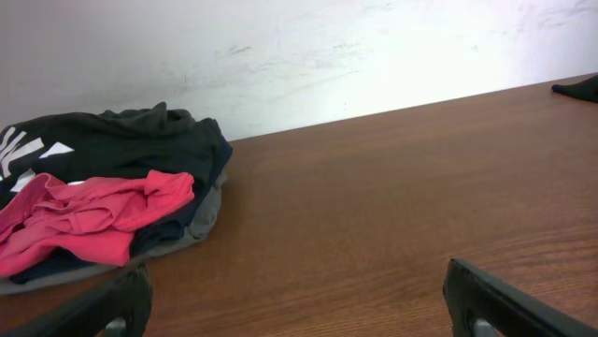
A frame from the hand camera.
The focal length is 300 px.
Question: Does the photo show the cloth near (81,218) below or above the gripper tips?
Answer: In the photo, the cloth near (81,218) is above the gripper tips.

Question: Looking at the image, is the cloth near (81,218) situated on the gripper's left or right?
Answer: Going by the photo, left.

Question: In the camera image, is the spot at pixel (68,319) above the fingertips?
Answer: No.

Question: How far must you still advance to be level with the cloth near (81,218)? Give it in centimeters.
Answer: 17.4 centimeters along the approach axis.

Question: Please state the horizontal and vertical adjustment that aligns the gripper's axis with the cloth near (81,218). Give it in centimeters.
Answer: It's 21.4 centimeters to the left and 10.1 centimeters down in the gripper's frame.

